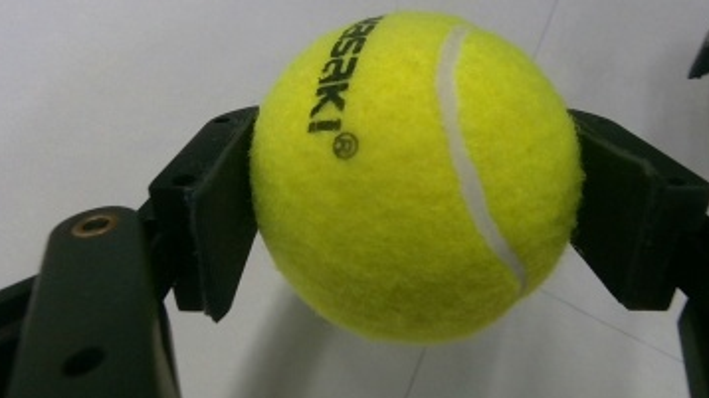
[request] Do you know how wide the tennis ball at pixel <416, 173> is, in centimetres? Round it.
[reply] The breadth of the tennis ball at pixel <416, 173> is about 7 cm.
